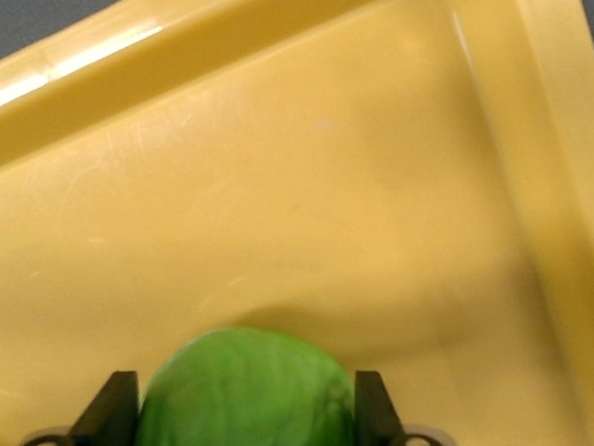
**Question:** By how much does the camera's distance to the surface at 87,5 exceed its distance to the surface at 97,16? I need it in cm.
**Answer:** I'd say 2.6 cm.

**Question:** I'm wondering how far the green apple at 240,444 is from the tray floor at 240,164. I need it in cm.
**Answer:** Estimated: 8.9 cm.

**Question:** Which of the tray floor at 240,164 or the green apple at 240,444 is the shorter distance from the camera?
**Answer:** Closer: the green apple

